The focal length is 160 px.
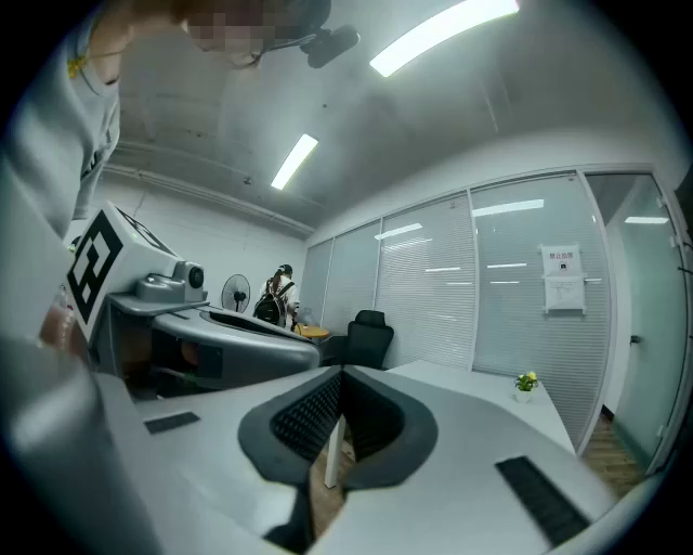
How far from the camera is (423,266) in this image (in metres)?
1.475

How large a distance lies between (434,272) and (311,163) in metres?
2.493

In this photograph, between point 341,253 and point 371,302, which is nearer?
point 371,302

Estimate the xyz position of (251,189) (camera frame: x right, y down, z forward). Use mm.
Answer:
(-1909, -1875, 2737)

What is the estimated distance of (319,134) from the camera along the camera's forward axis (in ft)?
5.889

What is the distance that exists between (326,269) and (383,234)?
46.98 inches

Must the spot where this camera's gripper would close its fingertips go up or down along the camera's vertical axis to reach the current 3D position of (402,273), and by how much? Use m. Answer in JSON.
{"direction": "up", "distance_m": 0.147}

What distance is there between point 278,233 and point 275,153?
155.5 centimetres

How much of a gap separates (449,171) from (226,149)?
130.45 inches

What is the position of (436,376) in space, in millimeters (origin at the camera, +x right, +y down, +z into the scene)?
(584, 612, 902)

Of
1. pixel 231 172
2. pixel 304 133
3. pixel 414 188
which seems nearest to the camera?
pixel 304 133

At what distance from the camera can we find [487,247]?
1053 millimetres

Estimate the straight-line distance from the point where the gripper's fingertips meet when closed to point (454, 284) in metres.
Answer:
1.445

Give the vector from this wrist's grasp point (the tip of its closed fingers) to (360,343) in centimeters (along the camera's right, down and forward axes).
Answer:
(13.9, 56.6, 151.0)

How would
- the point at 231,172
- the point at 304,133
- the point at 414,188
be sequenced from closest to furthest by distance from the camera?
1. the point at 304,133
2. the point at 414,188
3. the point at 231,172

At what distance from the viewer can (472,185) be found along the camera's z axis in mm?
1153

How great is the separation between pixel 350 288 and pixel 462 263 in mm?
1380

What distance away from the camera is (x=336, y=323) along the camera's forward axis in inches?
89.99

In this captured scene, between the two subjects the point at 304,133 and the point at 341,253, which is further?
the point at 341,253

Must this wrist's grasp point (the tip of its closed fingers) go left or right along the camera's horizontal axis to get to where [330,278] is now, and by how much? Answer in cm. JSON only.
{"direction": "left", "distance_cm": 25.4}

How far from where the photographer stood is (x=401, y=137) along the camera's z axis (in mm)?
1684

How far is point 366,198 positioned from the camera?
227.7 centimetres

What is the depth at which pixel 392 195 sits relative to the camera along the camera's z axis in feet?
6.254

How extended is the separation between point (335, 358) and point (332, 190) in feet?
9.429

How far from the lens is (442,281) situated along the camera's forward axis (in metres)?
1.316

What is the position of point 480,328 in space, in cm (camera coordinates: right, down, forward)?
(100.5, 34.9, 101.1)
